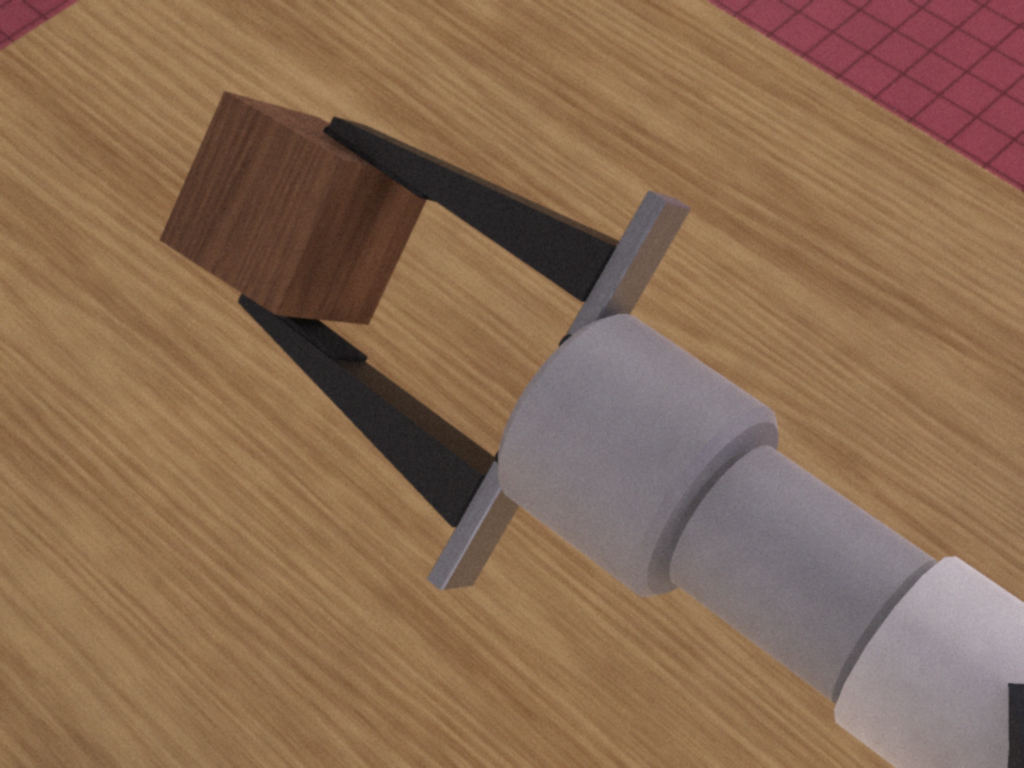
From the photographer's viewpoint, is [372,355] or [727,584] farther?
[372,355]

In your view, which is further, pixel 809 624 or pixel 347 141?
pixel 347 141

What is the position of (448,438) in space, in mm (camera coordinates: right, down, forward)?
(-17, 15, 502)

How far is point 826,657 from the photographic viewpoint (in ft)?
1.414

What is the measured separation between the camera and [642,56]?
2.285ft

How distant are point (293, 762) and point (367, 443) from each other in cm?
11.2

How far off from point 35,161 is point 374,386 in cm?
23.0

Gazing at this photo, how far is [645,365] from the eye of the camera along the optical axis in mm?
459

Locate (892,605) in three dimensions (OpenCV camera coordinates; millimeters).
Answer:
(88, 51, 426)

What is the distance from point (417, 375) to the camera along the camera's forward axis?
0.611m

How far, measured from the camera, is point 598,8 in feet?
2.339

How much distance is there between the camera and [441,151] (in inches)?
26.42

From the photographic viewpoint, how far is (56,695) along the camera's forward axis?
54.6 centimetres

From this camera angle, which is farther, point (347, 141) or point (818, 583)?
point (347, 141)

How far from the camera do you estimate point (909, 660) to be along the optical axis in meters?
0.417

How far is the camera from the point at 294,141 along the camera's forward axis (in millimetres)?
503

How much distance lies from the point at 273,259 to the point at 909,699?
20.8 centimetres

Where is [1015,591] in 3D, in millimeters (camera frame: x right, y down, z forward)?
(152, 63, 555)

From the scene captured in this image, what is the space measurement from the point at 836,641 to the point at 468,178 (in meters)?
0.158

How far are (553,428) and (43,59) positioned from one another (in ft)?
1.127

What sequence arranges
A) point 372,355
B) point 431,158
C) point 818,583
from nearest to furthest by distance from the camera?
point 818,583
point 431,158
point 372,355

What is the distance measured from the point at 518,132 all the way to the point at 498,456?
232 mm

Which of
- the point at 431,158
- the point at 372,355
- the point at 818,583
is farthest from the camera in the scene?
the point at 372,355
